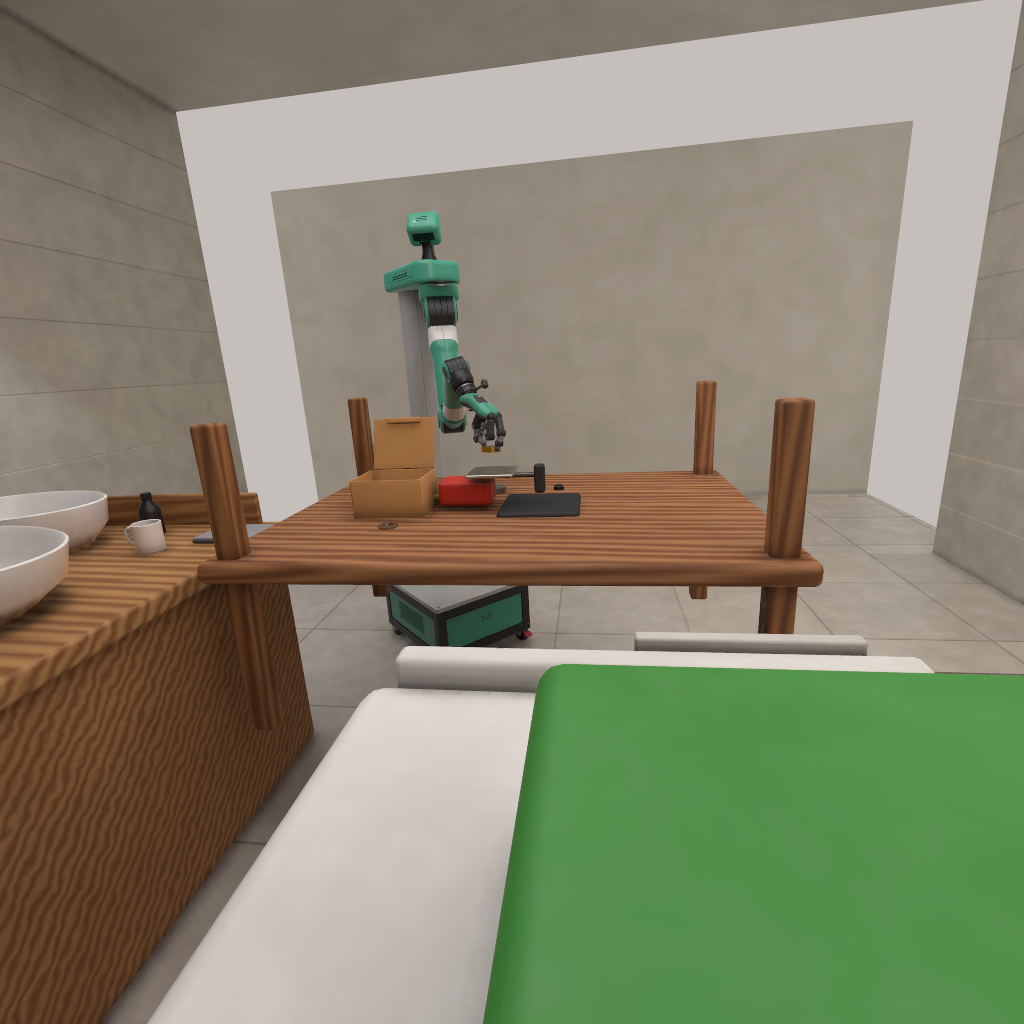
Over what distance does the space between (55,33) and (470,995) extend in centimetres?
368.1

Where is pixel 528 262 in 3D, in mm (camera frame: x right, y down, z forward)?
(134, -2030, 4391)

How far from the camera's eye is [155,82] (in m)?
2.774

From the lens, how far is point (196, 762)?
1327 mm

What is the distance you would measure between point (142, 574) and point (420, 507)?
2.249 feet

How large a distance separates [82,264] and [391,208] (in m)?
2.545

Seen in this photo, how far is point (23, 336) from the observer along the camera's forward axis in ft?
7.344

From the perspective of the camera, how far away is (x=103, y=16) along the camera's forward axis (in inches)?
88.79

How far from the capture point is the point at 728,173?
403.4 cm

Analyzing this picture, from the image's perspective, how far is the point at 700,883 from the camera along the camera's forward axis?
21.8 centimetres

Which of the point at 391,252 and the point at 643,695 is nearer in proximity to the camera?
the point at 643,695

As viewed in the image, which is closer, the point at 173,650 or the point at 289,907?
the point at 289,907

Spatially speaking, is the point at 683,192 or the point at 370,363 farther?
the point at 370,363

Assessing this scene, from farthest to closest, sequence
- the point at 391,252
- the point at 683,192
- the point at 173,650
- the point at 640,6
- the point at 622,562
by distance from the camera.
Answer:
the point at 391,252
the point at 683,192
the point at 640,6
the point at 173,650
the point at 622,562

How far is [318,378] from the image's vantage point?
4.897 metres

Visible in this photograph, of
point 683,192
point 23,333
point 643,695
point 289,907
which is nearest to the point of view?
point 643,695

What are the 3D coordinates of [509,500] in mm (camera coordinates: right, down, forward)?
(-7, -33, 1539)

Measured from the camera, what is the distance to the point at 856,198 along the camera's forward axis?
3967 millimetres

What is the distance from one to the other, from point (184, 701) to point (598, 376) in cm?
393.9

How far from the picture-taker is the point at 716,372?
4.422 metres

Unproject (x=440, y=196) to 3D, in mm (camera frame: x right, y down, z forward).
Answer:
(-576, -2542, 4347)

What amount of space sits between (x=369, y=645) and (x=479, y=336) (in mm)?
3017

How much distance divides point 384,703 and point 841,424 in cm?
481.7
